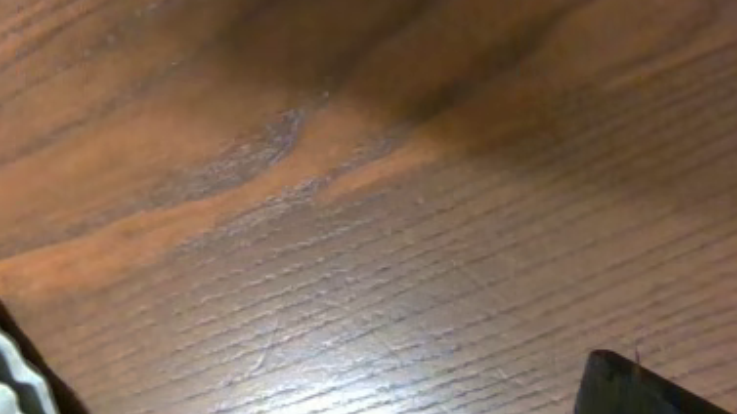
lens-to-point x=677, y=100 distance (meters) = 0.17
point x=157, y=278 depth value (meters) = 0.18
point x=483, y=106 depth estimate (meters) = 0.17
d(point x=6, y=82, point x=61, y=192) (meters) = 0.04
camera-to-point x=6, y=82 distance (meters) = 0.18
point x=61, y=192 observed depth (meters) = 0.18
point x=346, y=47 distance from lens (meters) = 0.17
